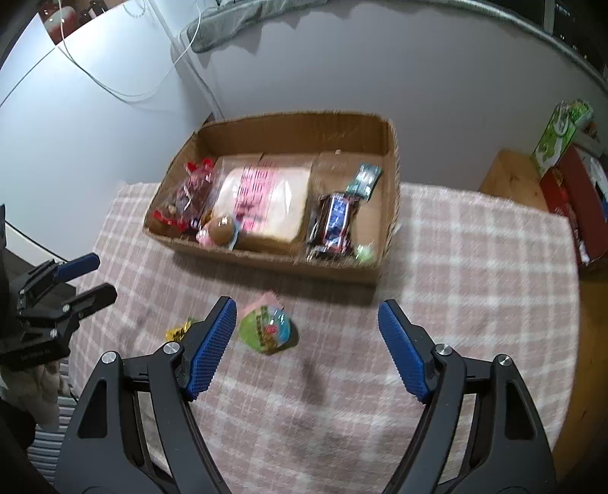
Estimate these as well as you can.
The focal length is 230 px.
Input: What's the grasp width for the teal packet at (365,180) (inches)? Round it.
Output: 1
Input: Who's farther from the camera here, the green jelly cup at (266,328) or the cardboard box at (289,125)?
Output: cardboard box
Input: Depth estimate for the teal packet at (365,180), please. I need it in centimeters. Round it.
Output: 24
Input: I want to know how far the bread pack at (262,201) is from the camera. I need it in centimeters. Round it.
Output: 22
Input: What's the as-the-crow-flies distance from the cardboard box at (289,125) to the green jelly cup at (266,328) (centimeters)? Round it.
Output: 22
